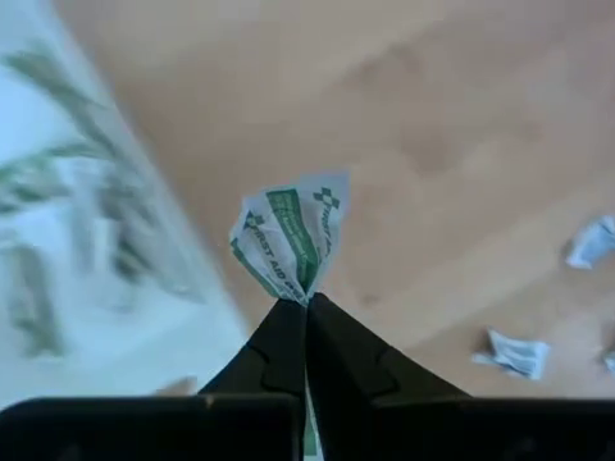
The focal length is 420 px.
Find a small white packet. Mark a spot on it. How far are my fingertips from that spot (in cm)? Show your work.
Where the fingertips would meet: at (300, 307), depth ≈ 11.0 cm
Small white packet: at (519, 356), depth ≈ 29.8 cm
Ahead = object depth - fingertip depth = 29.8 - 11.0 = 18.8 cm
Right of the fingertips ≈ 17.6 cm
Down from the fingertips ≈ 6.9 cm
Total distance = √(ahead² + right² + down²) = √(18.8² + 17.6² + 6.9²) = 26.7 cm
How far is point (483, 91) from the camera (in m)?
0.241
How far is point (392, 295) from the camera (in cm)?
28.4
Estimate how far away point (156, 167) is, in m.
0.235
